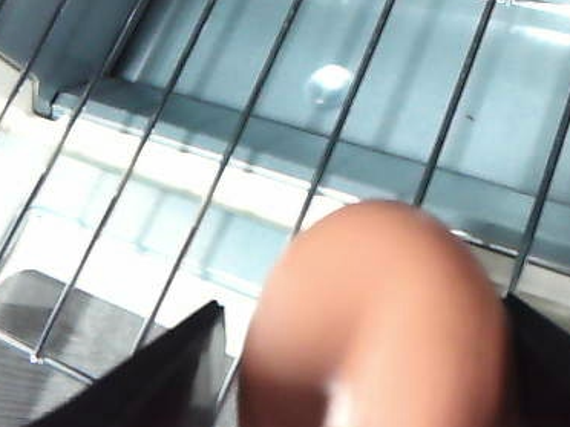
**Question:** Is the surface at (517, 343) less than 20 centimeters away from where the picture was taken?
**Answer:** Yes.

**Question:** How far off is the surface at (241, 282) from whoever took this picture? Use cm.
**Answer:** Close to 19.6 centimeters.

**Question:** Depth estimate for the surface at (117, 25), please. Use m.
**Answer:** 0.241 meters from the camera.

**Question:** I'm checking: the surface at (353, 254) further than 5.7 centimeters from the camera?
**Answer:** Yes.

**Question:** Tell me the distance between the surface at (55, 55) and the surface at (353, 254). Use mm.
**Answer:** approx 150 millimeters

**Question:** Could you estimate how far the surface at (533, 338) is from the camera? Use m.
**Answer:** It's 0.101 meters away.

